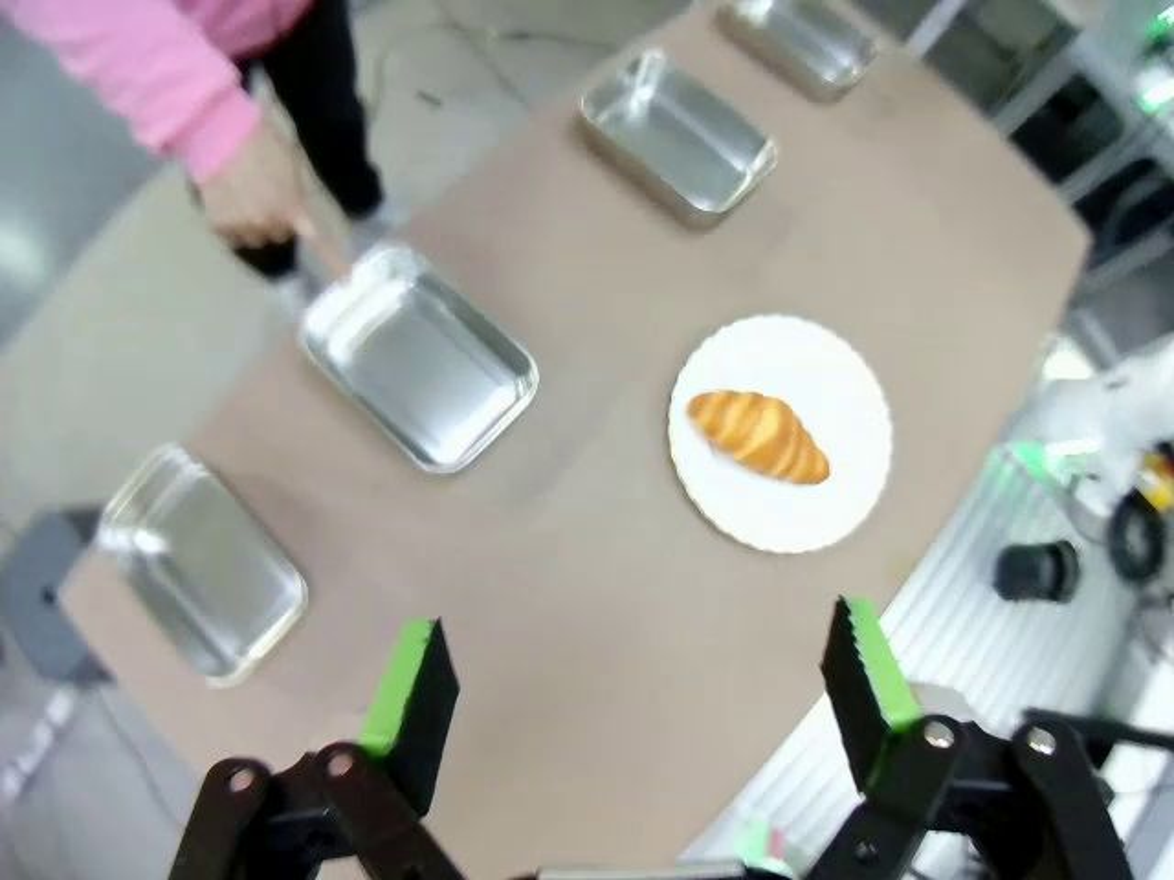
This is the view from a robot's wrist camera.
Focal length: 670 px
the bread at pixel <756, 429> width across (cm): 6
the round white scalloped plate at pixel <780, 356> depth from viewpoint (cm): 61
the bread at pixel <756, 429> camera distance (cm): 56
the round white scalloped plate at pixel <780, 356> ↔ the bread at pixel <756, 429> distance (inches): 4
